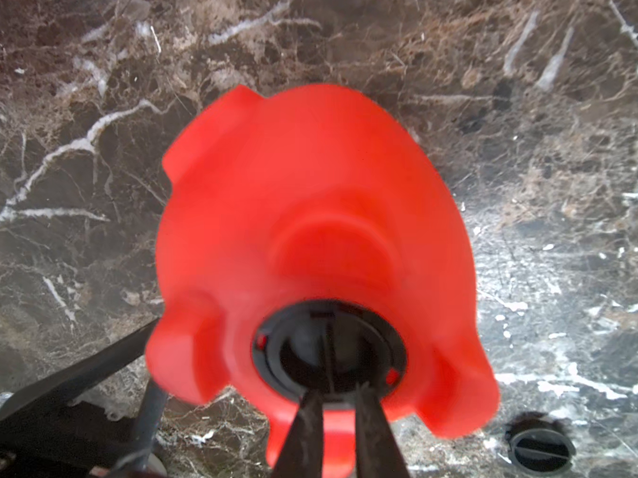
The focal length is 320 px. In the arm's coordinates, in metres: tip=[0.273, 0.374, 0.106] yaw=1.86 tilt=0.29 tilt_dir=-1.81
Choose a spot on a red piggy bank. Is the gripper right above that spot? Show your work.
Red piggy bank: pixel (317, 277)
Going straight down, the gripper lands at: (341, 405)
Error right in the picture ≈ -0.005 m
Error up in the picture ≈ 0.041 m
Picture right, in the arm's axes = (cos(yaw), sin(yaw)) = (cos(1.86), sin(1.86)) = (-0.285, 0.958)
Picture up, in the arm's axes = (-sin(yaw), cos(yaw)) = (-0.958, -0.285)
Move = error right × picture right + error up × picture up = -0.005 × (-0.285, 0.958) + 0.041 × (-0.958, -0.285) = (-0.038, -0.016) m
Goal = tip + move = (0.273, 0.374) + (-0.038, -0.016) = (0.235, 0.358) m
Length of the move = √((-0.038)² + (-0.016)²) = 0.041 m
Lined up (within 0.02 m)? 0.041 ≥ 0.02, so no
